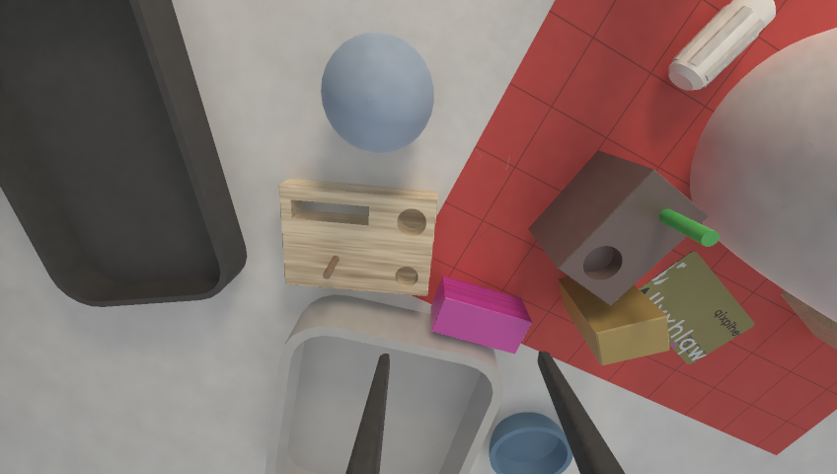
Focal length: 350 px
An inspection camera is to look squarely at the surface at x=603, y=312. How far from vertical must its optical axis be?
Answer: 90°
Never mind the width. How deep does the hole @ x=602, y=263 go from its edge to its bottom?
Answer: 9 millimetres
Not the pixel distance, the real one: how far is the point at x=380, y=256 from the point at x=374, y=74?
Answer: 111 millimetres
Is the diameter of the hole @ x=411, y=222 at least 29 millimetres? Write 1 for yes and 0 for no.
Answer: 0
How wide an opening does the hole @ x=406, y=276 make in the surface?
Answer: 15 millimetres
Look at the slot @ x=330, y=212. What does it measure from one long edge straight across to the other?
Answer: 12 millimetres
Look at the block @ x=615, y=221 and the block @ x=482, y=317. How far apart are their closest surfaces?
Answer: 43 millimetres
